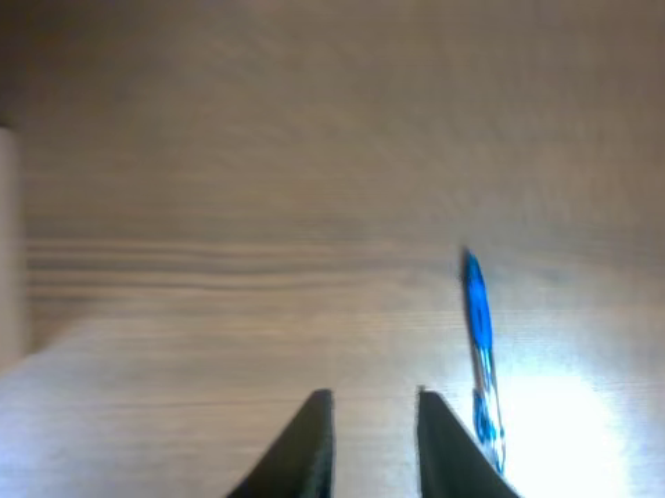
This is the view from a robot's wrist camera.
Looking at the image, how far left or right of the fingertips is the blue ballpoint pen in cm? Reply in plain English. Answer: The lateral offset of the blue ballpoint pen from the gripper fingertips is 6.9 cm right.
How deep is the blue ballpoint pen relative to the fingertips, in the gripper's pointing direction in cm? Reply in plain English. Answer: The gripper's remaining advance to be level with the blue ballpoint pen is 14.6 cm.
